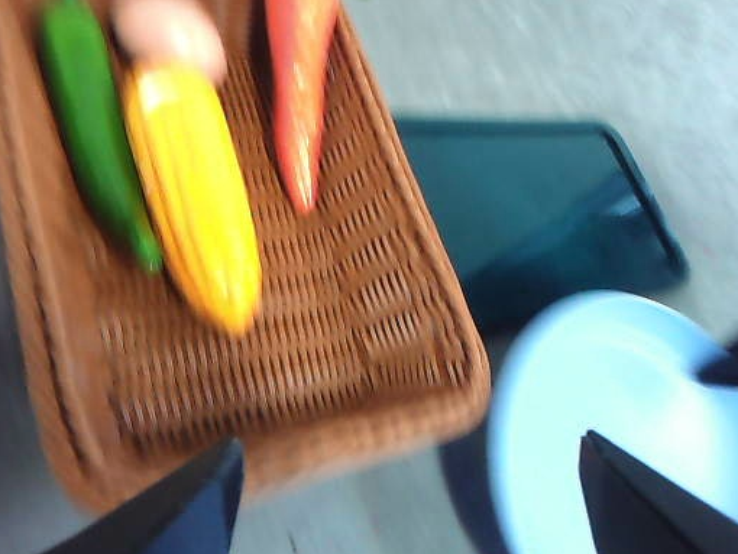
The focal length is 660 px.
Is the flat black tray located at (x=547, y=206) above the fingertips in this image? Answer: yep
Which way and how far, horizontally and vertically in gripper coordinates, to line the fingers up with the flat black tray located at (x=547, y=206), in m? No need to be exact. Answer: 0.10 right, 0.04 down
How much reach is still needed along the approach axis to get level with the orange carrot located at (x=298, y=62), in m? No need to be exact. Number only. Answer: 0.29
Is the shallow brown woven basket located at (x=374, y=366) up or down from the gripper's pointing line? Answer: down
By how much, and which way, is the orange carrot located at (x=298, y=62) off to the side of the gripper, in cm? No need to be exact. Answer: 7 left
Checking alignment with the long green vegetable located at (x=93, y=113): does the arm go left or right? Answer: left
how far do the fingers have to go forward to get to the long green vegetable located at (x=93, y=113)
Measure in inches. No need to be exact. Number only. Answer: 9
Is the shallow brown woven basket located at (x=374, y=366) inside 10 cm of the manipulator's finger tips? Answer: nope
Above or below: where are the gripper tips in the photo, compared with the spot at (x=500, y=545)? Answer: above
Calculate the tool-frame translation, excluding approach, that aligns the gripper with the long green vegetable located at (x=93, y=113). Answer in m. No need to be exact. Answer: 0.15 left, 0.04 up
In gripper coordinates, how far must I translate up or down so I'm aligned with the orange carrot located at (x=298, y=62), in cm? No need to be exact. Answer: 6 up
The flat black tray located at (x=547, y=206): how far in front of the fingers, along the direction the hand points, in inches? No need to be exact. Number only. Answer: 16
